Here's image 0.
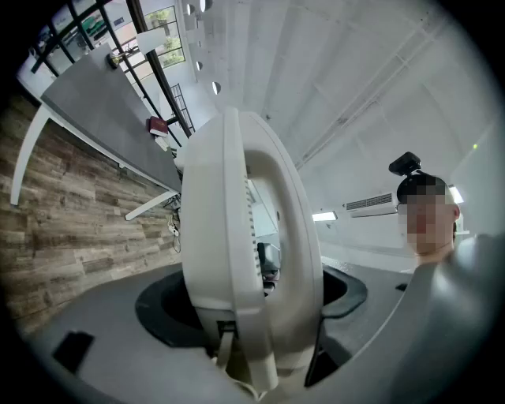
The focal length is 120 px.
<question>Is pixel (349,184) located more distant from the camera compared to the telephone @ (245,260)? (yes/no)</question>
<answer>yes</answer>
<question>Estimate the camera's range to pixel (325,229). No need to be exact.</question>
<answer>3.2 meters</answer>
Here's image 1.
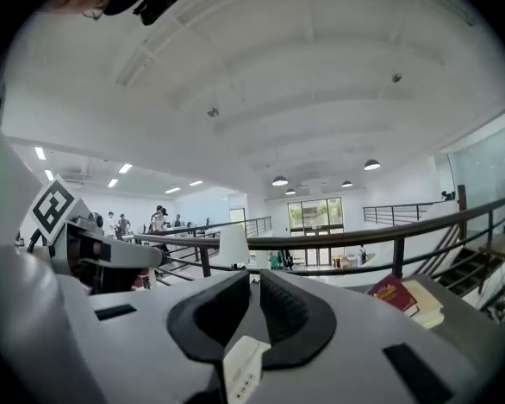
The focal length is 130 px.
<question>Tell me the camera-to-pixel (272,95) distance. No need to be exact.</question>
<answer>2.4 meters</answer>
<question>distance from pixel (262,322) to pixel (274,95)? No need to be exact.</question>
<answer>3.6 meters</answer>
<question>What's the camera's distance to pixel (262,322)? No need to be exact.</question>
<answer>0.4 meters</answer>
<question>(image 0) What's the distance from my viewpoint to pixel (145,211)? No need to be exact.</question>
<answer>1.3 meters</answer>
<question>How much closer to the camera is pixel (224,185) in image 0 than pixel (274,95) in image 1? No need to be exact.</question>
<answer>2.4 meters</answer>
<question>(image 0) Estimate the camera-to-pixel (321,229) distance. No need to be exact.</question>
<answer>3.4 meters</answer>
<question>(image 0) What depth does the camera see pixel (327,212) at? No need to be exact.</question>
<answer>2.4 meters</answer>
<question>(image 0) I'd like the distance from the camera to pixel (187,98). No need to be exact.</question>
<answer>4.3 meters</answer>
